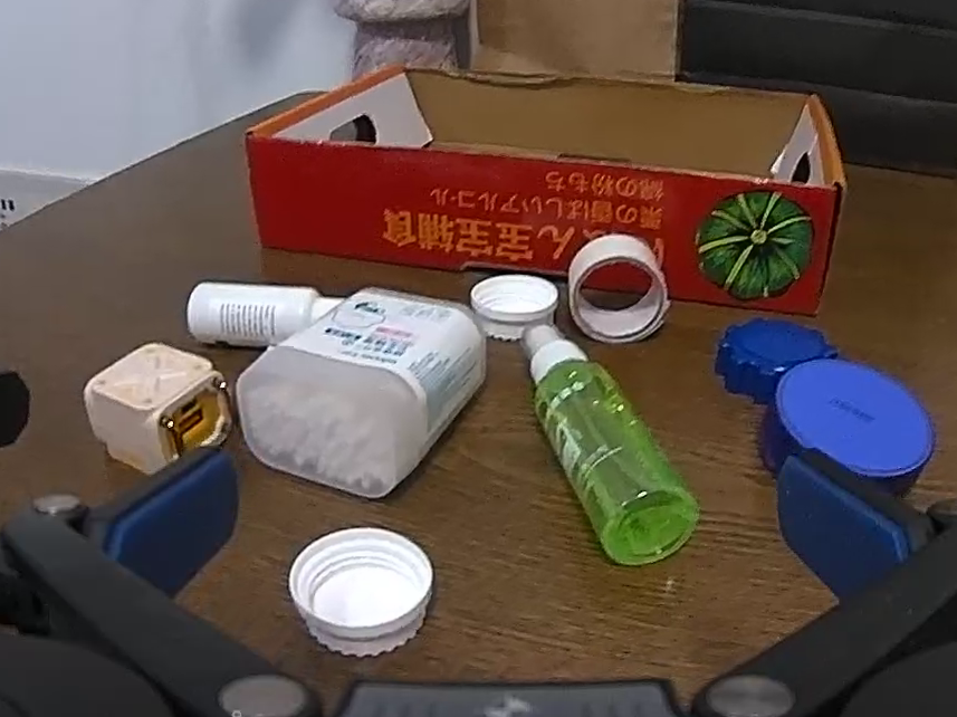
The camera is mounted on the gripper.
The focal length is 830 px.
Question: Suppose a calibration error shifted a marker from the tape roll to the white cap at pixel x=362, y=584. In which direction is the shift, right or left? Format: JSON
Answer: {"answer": "left"}

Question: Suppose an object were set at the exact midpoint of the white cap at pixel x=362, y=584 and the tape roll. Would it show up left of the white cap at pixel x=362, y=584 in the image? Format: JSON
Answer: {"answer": "no"}

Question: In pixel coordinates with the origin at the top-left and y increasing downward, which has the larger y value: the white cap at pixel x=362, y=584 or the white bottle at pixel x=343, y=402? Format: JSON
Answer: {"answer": "the white cap"}

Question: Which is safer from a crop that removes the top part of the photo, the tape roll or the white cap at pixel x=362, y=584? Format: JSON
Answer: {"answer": "the white cap"}

